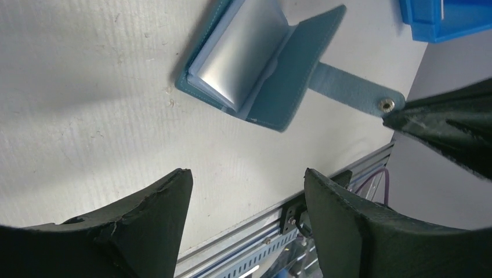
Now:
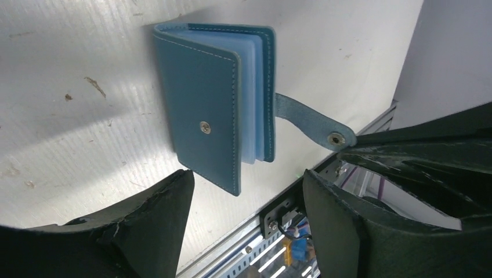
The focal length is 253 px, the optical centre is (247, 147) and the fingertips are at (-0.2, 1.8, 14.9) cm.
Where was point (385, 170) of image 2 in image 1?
[427, 135]
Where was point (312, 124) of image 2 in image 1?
[362, 93]
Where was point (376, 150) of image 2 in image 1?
[423, 110]
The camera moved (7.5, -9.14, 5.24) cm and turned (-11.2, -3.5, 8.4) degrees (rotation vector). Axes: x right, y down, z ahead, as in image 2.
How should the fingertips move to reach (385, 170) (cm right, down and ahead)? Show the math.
Match in image 1: (427, 135)
Lens distortion: small
With the camera's turn undone = (427, 135) rotated by (11.2, 3.5, -8.4) degrees = (452, 52)
Parallax in y = 52 − 170 = -118 px
Pixels from centre = 52 − 147 = -95 px
Depth = (focal length × move down − pixels from centre × move ahead) / parallax = (253 × (-9.14) − (-95) × 5.24) / (-118) = (-2312.42 − (-497.8)) / (-118) = -1814.62 / (-118) = 15.4 cm
Right of the camera = (x − centre x) × depth / focal length = (385 − 247) × 15.4 / 253 = 8.4 cm
Down from the camera = (y − centre y) × depth / focal length = (170 − 147) × 15.4 / 253 = 1.4 cm
Offset = (right, down, depth) − fingertips = (8.4, 1.4, 15.4) − (-0.2, 1.8, 14.9) = (8.6, -0.4, 0.5) cm
If I closed now, would that point be between the fingertips? no
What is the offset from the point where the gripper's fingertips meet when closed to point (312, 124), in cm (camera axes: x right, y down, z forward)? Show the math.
Match in image 1: (362, 93)
Lens distortion: small
With the camera's turn undone = (362, 93) rotated by (11.2, 3.5, -8.4) degrees = (376, 16)
Parallax in y = 16 − 124 = -108 px
Pixels from centre = 16 − 147 = -131 px
Depth = (focal length × move down − pixels from centre × move ahead) / parallax = (253 × (-9.14) − (-131) × 5.24) / (-108) = (-2312.42 − (-686.44)) / (-108) = -1625.98 / (-108) = 15.1 cm
Right of the camera = (x − centre x) × depth / focal length = (312 − 247) × 15.1 / 253 = 3.9 cm
Down from the camera = (y − centre y) × depth / focal length = (124 − 147) × 15.1 / 253 = -1.4 cm
Offset = (right, down, depth) − fingertips = (3.9, -1.4, 15.1) − (-0.2, 1.8, 14.9) = (4.1, -3.2, 0.2) cm
If I closed now, would that point be between the fingertips? no
